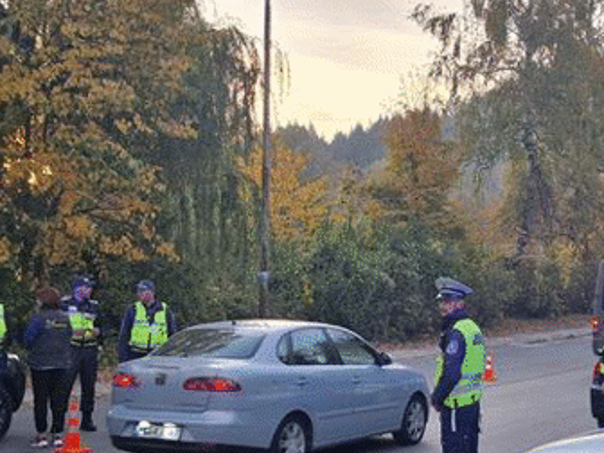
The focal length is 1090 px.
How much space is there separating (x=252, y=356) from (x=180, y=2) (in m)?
11.3

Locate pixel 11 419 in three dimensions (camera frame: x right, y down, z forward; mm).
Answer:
(-3448, 2309, 13194)

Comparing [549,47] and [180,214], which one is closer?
[180,214]

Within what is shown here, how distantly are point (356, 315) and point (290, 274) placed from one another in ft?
8.36

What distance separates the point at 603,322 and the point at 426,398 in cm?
1081

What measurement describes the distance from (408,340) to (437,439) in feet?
58.3

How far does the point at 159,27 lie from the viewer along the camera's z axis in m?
19.4

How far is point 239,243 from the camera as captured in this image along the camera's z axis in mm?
22373

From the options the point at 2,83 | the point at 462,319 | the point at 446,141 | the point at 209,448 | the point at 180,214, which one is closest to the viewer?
the point at 462,319

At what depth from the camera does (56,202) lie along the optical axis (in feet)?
61.6

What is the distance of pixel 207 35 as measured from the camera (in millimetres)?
21205

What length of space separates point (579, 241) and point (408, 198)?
9653mm

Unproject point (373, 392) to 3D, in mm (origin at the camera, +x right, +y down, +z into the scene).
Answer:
(729, 1705, 11088)

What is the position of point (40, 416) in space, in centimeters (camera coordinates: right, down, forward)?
(-284, 207, 1203)

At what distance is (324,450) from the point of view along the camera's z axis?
38.0ft

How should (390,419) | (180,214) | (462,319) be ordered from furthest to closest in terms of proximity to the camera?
(180,214) > (390,419) > (462,319)

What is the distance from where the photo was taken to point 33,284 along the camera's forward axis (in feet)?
63.8

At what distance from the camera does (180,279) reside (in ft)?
72.4

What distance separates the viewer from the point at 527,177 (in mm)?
41501

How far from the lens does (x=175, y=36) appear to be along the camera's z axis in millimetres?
19420

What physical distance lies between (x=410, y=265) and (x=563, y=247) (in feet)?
44.1

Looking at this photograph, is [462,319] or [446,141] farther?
[446,141]

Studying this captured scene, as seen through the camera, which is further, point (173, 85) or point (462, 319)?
point (173, 85)
